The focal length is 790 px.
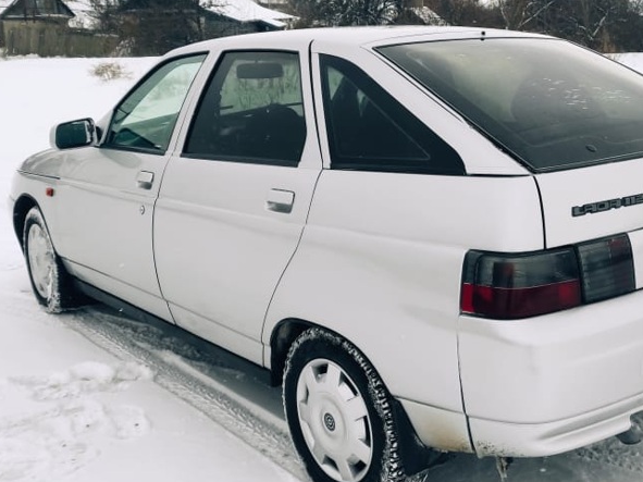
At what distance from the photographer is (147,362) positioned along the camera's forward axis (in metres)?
4.32

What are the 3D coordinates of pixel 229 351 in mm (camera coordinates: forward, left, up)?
(3446, 386, -470)

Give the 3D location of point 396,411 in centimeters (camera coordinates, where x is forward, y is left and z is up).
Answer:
(259, -25, -56)

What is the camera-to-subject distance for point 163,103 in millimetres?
3970

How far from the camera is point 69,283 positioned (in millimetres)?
5037

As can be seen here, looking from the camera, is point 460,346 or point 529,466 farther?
point 529,466

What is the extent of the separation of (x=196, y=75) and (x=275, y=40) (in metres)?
0.54

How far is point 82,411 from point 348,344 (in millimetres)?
1636

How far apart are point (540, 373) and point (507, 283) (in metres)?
0.27

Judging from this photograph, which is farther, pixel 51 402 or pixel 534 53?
pixel 51 402

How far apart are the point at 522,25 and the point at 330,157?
24705 mm

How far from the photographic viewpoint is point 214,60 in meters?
3.69

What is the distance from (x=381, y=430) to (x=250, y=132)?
1359mm

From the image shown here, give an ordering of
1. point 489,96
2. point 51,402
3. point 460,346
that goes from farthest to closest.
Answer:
point 51,402, point 489,96, point 460,346

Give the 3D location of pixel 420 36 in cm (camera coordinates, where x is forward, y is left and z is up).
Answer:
(313, -40, 83)

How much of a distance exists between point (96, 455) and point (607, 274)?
2223mm

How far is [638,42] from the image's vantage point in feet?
96.2

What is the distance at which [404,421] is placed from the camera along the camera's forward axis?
2612mm

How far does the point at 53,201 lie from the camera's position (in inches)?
192

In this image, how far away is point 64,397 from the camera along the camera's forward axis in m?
3.93

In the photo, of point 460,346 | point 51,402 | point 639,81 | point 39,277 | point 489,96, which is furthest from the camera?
point 39,277

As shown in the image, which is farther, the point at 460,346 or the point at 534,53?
the point at 534,53

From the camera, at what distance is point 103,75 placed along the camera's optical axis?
21905mm
